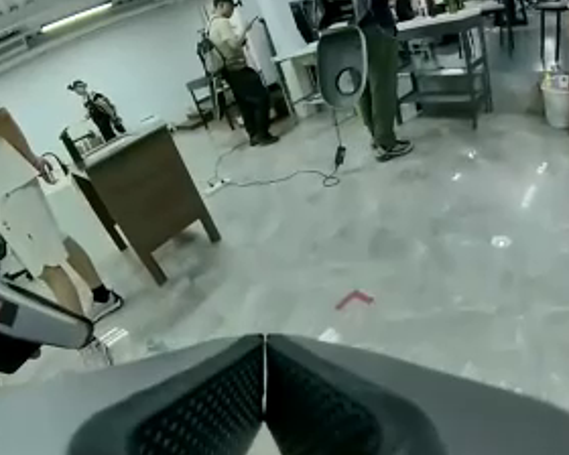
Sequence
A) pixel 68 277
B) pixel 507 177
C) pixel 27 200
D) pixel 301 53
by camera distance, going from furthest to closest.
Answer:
pixel 301 53 > pixel 507 177 > pixel 68 277 > pixel 27 200

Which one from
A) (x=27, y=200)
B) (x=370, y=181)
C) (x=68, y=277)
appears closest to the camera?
(x=27, y=200)

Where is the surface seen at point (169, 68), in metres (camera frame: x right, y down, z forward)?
(-1.861, -2.539, 4.302)

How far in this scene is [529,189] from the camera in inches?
48.70

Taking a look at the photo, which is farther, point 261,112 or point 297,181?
point 261,112

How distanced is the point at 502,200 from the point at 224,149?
8.944 ft

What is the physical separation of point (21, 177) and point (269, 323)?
1159 millimetres

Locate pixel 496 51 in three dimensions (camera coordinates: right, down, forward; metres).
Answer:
(1.960, -1.514, 2.181)

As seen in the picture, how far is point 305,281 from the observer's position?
1306 millimetres

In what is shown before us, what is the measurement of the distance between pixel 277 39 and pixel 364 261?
283.3 centimetres

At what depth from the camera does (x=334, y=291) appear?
47.70 inches

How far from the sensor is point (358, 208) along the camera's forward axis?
160.2 cm

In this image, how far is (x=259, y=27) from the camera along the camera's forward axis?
325.6cm

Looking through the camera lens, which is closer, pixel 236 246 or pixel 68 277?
pixel 68 277

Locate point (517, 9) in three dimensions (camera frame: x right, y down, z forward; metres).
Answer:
(3.408, -2.960, 3.099)

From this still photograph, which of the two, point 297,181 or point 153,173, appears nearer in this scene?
point 153,173

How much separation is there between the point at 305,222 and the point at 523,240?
1.023m

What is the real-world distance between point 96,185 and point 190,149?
2.720 m

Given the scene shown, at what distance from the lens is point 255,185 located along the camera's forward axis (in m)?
2.248

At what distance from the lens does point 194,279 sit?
155.9 centimetres

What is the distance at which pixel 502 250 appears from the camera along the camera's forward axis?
1056 millimetres

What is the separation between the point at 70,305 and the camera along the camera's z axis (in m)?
1.163

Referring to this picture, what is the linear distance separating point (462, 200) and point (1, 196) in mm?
2030
